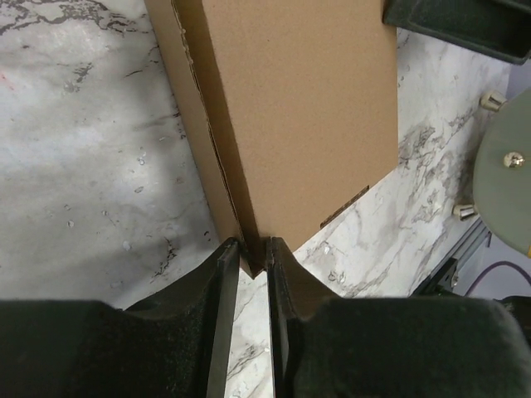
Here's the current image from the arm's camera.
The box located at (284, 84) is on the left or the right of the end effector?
Pretty sure it's right.
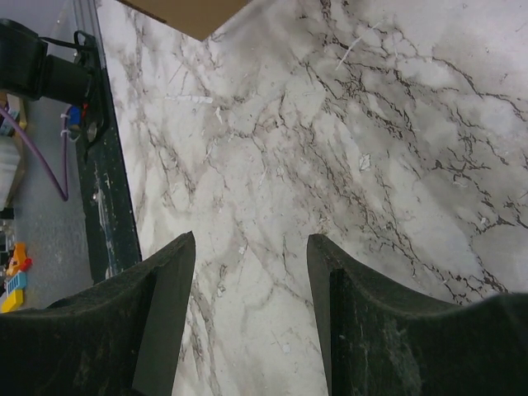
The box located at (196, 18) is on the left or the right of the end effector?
Pretty sure it's left.
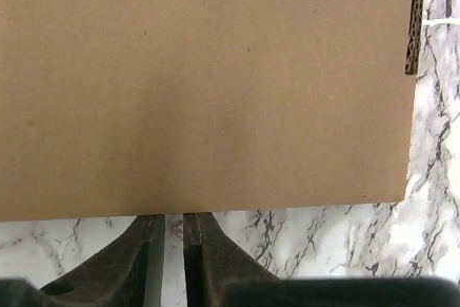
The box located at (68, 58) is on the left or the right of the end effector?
Pretty sure it's left.
